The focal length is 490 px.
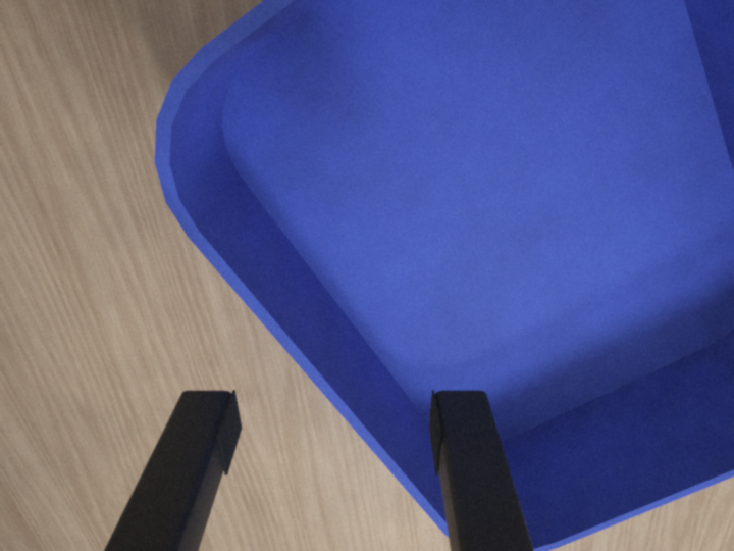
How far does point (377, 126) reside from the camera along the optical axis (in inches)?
7.84

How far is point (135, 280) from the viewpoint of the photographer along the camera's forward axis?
0.229 metres

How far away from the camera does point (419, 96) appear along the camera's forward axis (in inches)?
7.66

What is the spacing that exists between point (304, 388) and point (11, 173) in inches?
6.49

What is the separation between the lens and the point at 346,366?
0.201 meters

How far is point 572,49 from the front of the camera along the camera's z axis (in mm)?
189

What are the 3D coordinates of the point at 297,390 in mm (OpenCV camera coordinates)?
(-37, 61, 261)

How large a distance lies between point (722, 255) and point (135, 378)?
0.297 meters

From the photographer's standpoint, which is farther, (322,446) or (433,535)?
(433,535)

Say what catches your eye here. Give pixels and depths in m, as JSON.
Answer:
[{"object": "bin", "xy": [483, 229], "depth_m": 0.221}]

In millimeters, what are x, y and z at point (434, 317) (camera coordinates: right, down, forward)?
(33, 21, 240)

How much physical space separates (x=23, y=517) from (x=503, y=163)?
0.342 meters

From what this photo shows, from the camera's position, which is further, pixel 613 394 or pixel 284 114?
pixel 613 394

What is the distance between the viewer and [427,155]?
205 mm

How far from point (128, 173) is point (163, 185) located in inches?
3.12

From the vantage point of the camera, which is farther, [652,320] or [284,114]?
[652,320]

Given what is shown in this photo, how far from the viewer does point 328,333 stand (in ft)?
0.668

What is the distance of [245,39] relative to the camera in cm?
12.9
